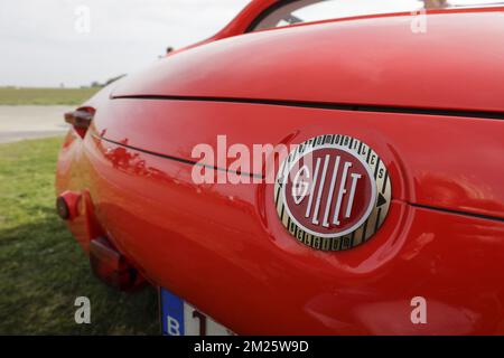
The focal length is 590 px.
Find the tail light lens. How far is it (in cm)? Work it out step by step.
Pixel: (113, 266)
Edge pixels: (90, 243), (136, 288)
Size in pixels = √((136 − 90)² + (288 − 243)²) = 64 px
True size ≈ 9.0 cm
Depth = focal length × true size / size in pixels = 590 × 9.0 / 64 = 83.0 cm
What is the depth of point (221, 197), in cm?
63.9
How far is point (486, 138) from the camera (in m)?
0.535
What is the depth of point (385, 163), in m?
0.559
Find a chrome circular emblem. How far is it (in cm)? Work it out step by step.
Pixel: (333, 192)
Edge pixels: (292, 235), (372, 150)
Size in pixels = √((372 − 292)² + (235 − 150)²) = 117 px
True size ≈ 11.2 cm
Depth = focal length × true size / size in pixels = 590 × 11.2 / 117 = 56.5 cm
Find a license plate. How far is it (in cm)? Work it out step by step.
Pixel: (186, 318)
Edge pixels: (159, 303), (233, 335)
Size in pixels = √((233 − 159)² + (335 − 303)²) = 81 px
True size ≈ 10.3 cm
Depth = focal length × true size / size in pixels = 590 × 10.3 / 81 = 75.0 cm
